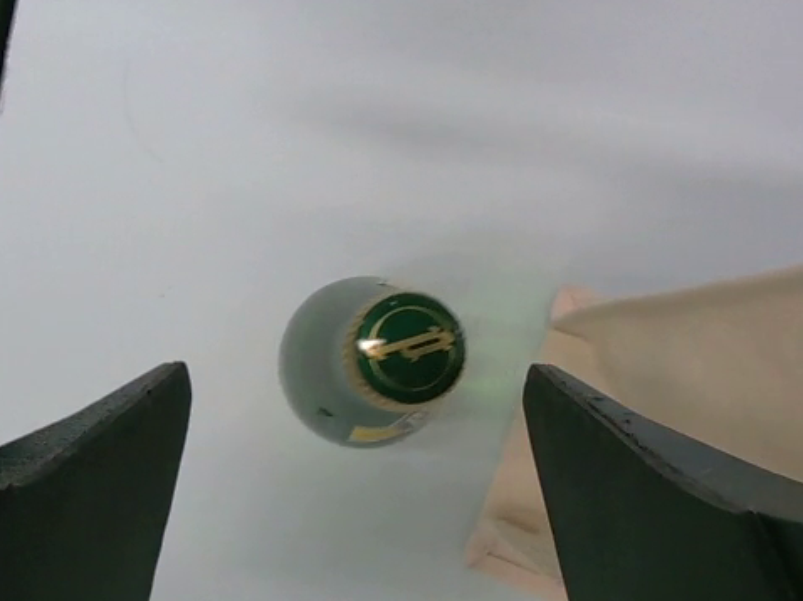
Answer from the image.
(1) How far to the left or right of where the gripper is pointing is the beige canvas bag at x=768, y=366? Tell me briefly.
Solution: My estimate is 11.5cm to the right.
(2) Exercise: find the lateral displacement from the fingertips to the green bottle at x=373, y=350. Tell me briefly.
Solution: I'd say 0.4cm to the right.
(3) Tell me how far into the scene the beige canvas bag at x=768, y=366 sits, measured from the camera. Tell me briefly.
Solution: Roughly 18.1cm from the viewpoint.
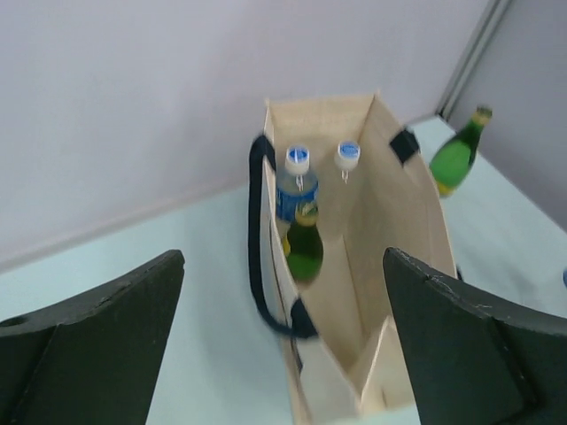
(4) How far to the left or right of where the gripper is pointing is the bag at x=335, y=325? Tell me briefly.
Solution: My estimate is 7.5cm to the right.
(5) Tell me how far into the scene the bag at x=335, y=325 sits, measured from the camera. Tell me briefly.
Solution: Roughly 51.5cm from the viewpoint.
